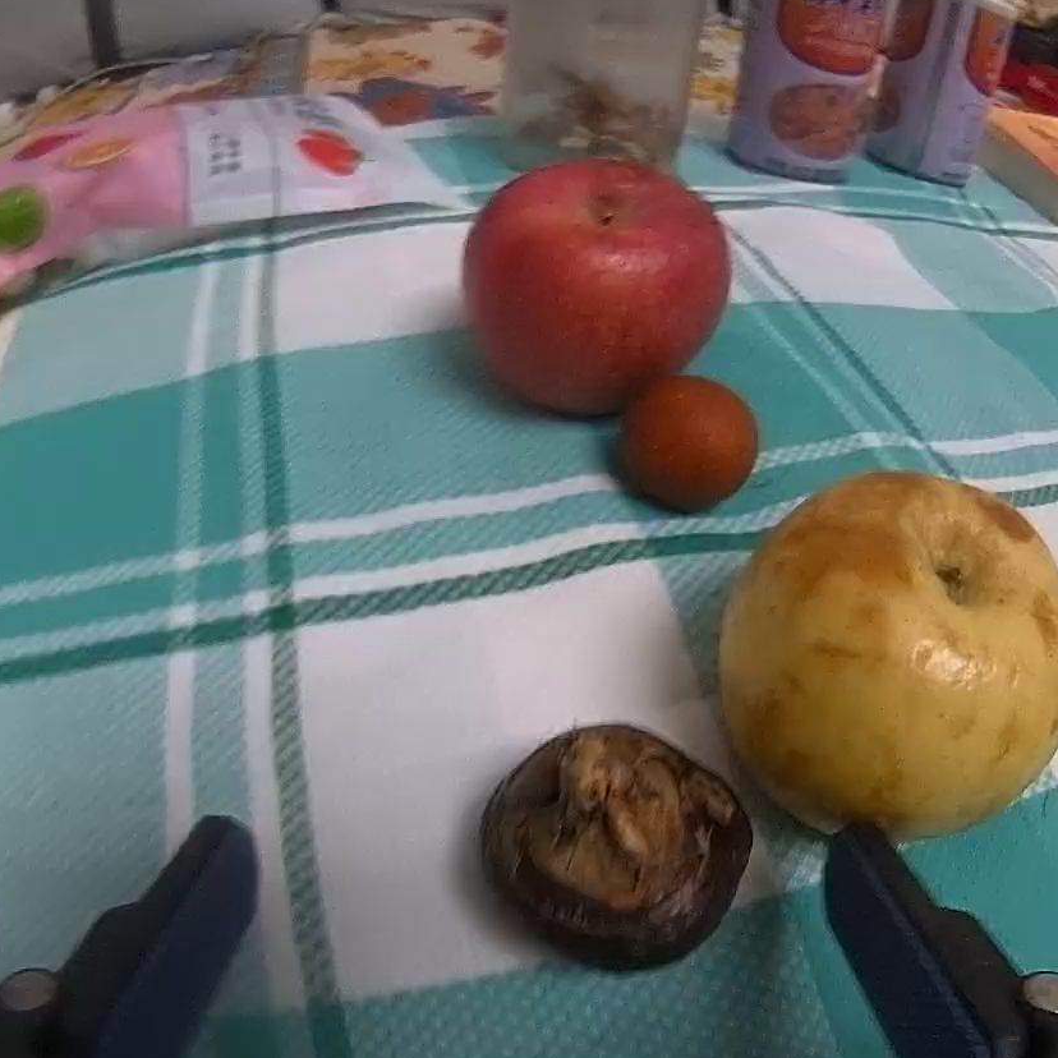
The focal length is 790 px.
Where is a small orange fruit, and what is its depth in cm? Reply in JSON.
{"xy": [685, 437], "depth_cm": 16.7}
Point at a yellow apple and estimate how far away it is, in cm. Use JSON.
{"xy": [898, 645], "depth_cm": 10.0}
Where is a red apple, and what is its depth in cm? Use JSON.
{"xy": [593, 265], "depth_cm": 16.3}
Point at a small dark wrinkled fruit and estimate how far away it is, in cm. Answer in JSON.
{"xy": [613, 841], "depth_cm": 10.8}
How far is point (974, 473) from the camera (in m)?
0.195
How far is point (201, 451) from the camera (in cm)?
18.8
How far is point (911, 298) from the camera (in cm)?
25.4
